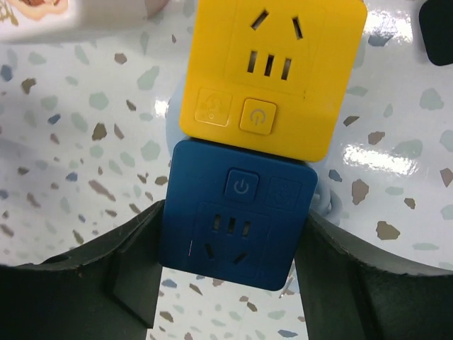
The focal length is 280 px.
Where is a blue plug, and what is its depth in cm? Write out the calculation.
Position in the image: (236, 208)
Edge pixels: (166, 200), (301, 229)
Size in pixels = √((301 − 166)² + (229 − 200)²) = 138 px
Real size ≈ 5.7 cm
Distance from the camera = focal length × real size ÷ size in pixels = 280 × 5.7 ÷ 138 = 11.6 cm
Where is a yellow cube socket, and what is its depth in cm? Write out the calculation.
Position in the image: (271, 63)
Edge pixels: (190, 57), (347, 83)
Size in pixels = √((347 − 190)² + (83 − 57)²) = 159 px
Real size ≈ 5.7 cm
Distance from the camera = focal length × real size ÷ size in pixels = 280 × 5.7 ÷ 159 = 10.0 cm
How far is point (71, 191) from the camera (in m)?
0.281
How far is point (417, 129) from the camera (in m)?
0.176
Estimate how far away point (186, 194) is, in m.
0.114
